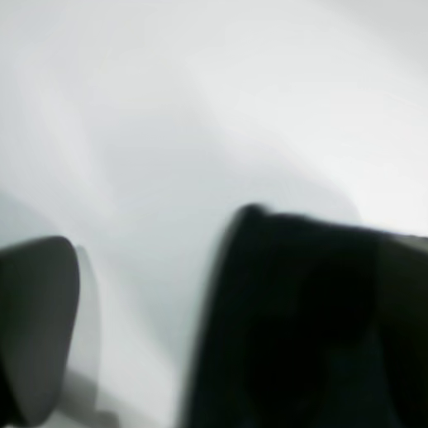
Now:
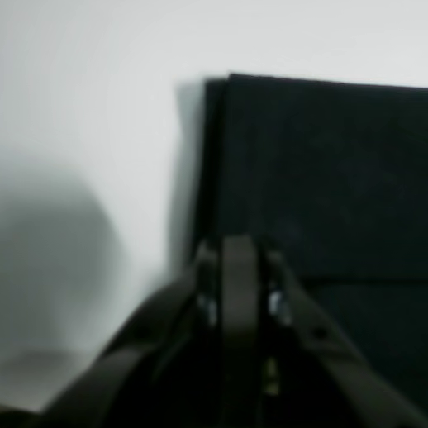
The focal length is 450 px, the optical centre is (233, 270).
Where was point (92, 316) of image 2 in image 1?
out of view
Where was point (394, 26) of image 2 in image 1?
out of view
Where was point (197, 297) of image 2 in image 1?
on the gripper
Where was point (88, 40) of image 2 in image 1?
out of view
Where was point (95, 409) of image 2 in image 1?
on the gripper
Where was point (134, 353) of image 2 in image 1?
on the gripper
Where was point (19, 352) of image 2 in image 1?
out of view
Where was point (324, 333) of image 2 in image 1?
on the gripper
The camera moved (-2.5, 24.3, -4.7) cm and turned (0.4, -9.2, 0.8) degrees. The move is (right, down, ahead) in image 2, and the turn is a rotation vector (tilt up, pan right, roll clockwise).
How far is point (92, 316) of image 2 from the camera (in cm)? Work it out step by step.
Match in image 1: out of view, so can't triangulate
Depth ≈ 20.6 cm
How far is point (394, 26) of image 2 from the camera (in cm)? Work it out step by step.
Match in image 1: out of view, so can't triangulate
Depth ≈ 19.2 cm
